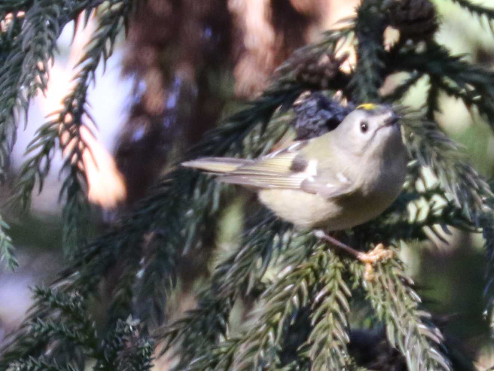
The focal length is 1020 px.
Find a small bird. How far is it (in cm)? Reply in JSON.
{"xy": [327, 175], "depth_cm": 41.1}
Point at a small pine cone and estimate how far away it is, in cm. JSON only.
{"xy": [316, 69], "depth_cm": 39.3}
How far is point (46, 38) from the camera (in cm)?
32.9
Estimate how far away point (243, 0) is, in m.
0.48
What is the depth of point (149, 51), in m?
0.50
